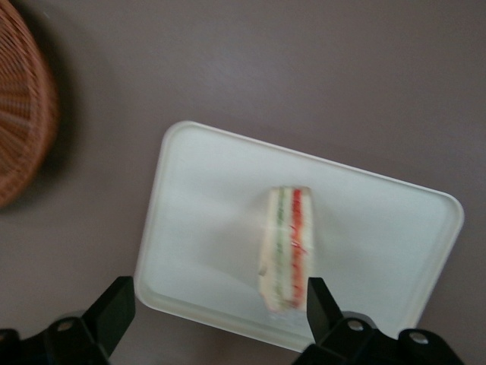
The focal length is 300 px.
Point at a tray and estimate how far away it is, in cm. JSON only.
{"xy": [204, 205], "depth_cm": 38.7}
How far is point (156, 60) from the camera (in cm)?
35.8
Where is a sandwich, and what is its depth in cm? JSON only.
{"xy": [287, 248], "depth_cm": 34.5}
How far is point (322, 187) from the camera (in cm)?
37.0
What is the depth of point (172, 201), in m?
0.39
